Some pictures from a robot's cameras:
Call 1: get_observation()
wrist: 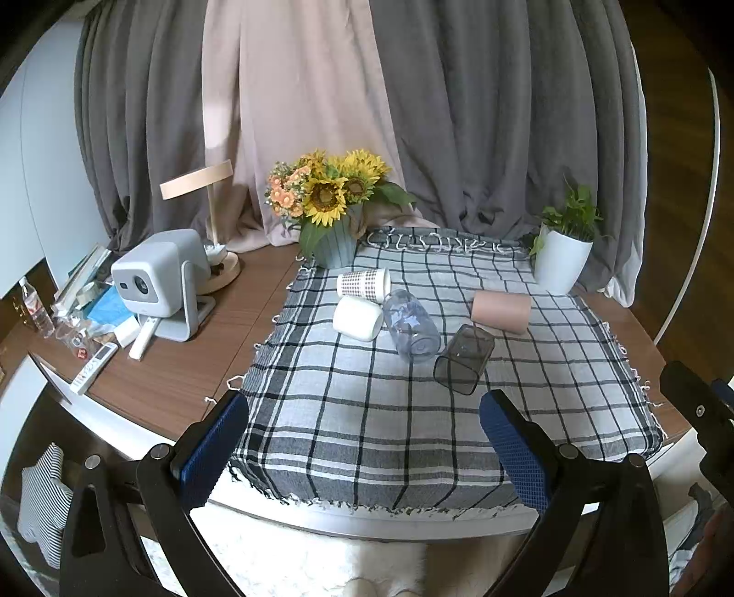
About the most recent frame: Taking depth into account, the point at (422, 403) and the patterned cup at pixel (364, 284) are 24.7 cm apart.
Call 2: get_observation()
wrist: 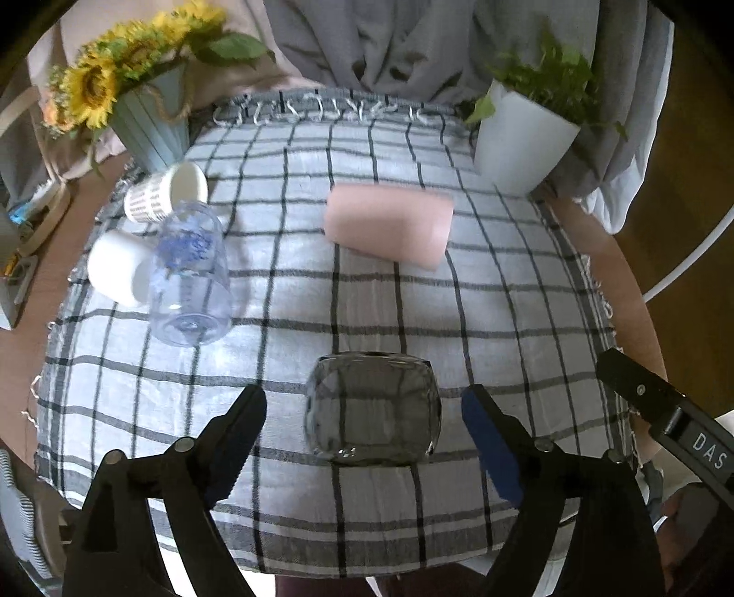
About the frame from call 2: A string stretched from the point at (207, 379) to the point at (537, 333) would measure 31.5 cm.
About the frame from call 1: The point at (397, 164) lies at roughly 68.5 cm from the camera.
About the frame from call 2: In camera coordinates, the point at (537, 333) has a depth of 25.3 cm.
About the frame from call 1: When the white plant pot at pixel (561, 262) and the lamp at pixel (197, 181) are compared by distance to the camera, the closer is the lamp.
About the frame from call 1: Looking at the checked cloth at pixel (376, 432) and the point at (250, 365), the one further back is the point at (250, 365).
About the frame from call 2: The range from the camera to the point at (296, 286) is 24.9 cm.
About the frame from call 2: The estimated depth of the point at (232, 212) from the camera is 28.5 cm.
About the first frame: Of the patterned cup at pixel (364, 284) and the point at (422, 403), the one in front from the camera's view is the point at (422, 403).
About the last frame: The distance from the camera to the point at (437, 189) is 33.8 cm.
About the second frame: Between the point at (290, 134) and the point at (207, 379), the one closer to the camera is the point at (207, 379).
